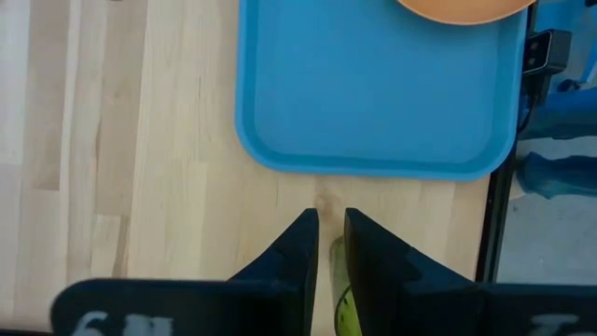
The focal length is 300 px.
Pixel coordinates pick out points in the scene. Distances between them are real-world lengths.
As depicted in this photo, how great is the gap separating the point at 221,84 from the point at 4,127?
0.911ft

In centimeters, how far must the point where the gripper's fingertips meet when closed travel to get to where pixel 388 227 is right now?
32.7

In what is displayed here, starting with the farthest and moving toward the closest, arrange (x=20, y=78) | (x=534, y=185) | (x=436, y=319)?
(x=534, y=185)
(x=20, y=78)
(x=436, y=319)

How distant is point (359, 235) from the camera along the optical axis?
8.5cm

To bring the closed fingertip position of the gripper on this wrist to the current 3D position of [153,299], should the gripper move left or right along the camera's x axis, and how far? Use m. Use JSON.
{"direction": "left", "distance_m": 0.028}

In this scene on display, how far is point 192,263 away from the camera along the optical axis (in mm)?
398

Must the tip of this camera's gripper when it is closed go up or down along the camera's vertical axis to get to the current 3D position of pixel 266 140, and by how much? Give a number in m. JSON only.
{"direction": "up", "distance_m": 0.060}

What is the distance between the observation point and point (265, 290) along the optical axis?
3.5 cm

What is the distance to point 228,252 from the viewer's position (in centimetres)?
40.0

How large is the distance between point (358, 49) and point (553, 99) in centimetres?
26.8

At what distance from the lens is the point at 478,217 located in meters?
0.419

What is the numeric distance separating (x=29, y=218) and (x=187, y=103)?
0.825 ft

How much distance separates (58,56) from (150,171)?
0.184m

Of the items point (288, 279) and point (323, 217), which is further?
point (323, 217)

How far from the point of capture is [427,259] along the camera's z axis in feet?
0.219

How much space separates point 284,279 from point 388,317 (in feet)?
0.088

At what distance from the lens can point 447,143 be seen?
41.2 cm

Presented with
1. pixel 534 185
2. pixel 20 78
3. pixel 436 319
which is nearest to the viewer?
pixel 436 319

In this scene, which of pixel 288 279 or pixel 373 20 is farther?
pixel 373 20

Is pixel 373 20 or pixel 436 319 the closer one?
pixel 436 319

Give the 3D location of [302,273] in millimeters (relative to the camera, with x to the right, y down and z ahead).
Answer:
(0, 21, 62)

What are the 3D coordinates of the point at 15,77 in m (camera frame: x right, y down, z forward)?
(-0.359, -0.119, 0.376)

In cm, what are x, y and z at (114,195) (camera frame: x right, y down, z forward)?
(-24.2, 3.1, 38.9)

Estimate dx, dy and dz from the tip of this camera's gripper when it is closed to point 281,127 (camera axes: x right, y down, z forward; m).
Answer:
(-0.036, -0.077, 0.288)

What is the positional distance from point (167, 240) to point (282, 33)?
1.016ft

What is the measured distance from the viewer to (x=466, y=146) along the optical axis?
1.358ft

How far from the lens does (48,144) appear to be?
382mm
